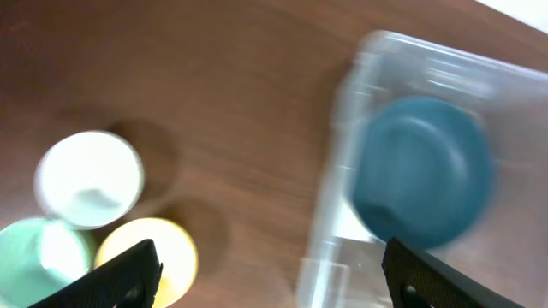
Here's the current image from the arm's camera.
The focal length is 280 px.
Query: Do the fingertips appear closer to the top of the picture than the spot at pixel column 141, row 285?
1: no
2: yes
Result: 2
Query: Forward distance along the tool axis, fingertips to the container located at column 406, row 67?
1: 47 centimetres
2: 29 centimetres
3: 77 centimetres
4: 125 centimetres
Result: 2
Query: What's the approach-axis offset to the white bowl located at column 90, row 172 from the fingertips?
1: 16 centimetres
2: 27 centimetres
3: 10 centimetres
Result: 2
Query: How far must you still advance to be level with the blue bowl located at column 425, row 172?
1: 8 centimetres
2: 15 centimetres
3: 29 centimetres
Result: 3
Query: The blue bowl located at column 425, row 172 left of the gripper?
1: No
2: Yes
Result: 1
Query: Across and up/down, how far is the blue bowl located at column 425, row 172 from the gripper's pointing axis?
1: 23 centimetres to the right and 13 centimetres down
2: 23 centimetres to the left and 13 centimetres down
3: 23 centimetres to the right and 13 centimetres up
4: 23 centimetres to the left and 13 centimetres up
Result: 1
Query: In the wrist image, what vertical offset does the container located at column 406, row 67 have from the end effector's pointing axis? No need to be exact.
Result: 2 centimetres up.
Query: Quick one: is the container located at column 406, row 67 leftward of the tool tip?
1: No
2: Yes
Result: 1
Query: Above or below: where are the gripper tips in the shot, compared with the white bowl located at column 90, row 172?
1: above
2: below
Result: 2
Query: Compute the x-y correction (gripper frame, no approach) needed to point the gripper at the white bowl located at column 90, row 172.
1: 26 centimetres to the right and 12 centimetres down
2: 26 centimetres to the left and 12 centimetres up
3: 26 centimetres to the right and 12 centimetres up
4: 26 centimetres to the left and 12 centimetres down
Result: 4
